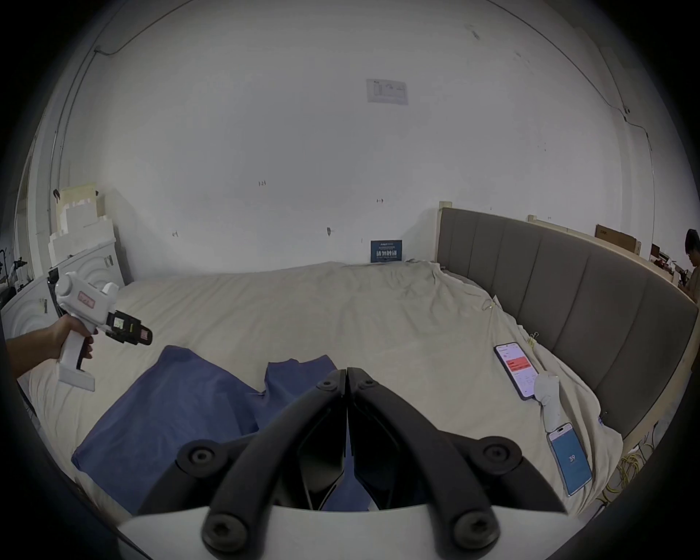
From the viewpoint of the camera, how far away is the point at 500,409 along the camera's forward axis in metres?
0.270

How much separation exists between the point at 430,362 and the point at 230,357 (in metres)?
0.469

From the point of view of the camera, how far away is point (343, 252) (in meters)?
1.110

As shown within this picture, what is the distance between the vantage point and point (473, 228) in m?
0.696

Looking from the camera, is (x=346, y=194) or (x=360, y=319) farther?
(x=346, y=194)

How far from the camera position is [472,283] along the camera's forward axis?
665mm

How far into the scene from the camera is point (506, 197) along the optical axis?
40.76 inches

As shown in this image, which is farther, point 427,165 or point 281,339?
point 427,165

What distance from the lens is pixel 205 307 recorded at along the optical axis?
64.8 cm

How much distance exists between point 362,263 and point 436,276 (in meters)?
0.445

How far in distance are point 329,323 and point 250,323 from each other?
243mm

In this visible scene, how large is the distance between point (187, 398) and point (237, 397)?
4.75 inches

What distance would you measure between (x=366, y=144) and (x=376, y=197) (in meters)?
0.290

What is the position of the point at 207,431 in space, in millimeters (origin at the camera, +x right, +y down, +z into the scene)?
(-252, 266, 244)

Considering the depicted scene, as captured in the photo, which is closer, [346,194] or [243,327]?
[243,327]

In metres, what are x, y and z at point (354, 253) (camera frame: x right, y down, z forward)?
(0.025, -0.145, 1.117)

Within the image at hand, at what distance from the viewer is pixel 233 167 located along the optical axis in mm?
881

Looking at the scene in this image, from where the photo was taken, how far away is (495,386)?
12.61 inches

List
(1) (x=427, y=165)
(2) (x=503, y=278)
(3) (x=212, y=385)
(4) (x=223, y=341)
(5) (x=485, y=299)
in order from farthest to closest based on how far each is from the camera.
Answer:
(1) (x=427, y=165)
(5) (x=485, y=299)
(2) (x=503, y=278)
(4) (x=223, y=341)
(3) (x=212, y=385)

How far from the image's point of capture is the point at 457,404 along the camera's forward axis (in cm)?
30.4

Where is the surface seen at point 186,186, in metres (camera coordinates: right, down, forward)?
(-0.950, -0.548, 0.877)

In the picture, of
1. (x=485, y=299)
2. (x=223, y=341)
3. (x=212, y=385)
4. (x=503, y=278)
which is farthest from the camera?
(x=485, y=299)

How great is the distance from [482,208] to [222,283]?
4.956ft
